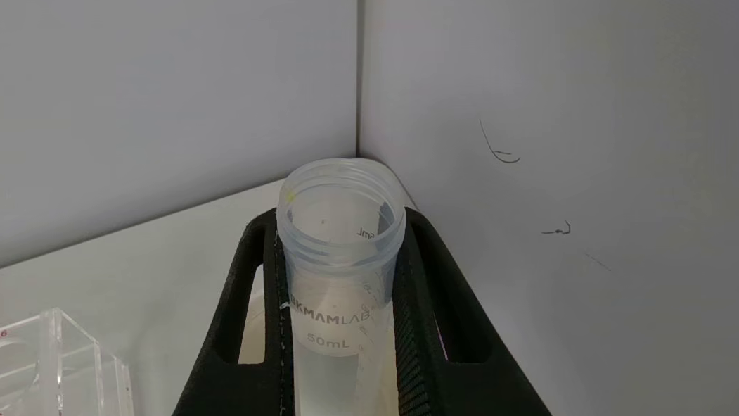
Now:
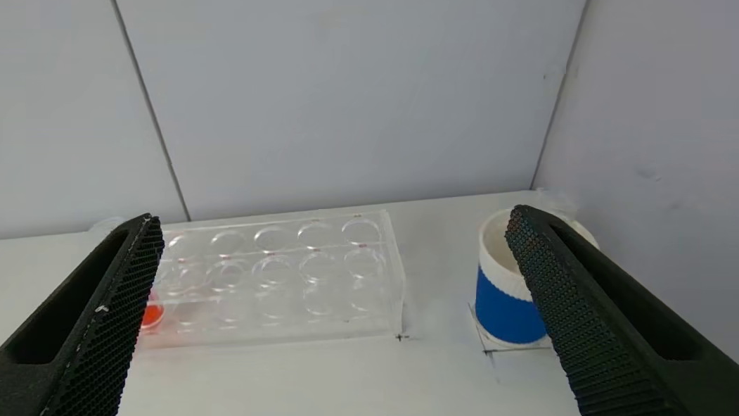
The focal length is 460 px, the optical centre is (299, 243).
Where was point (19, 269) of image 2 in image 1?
out of view
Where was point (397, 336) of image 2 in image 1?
out of view
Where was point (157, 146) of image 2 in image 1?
out of view
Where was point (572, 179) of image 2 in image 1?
[403, 146]
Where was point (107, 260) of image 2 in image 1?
on the gripper
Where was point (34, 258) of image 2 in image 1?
out of view
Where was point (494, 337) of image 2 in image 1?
out of view
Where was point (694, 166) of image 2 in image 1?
[589, 164]
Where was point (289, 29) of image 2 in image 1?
out of view
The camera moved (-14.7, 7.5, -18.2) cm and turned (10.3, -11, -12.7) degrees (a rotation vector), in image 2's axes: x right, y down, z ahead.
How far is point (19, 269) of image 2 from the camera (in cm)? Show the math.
Same point in image 1: out of view, so can't triangulate
Estimated depth ≈ 48.8 cm
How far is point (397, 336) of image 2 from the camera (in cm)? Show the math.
Same point in image 1: out of view, so can't triangulate
Estimated depth ≈ 38.2 cm
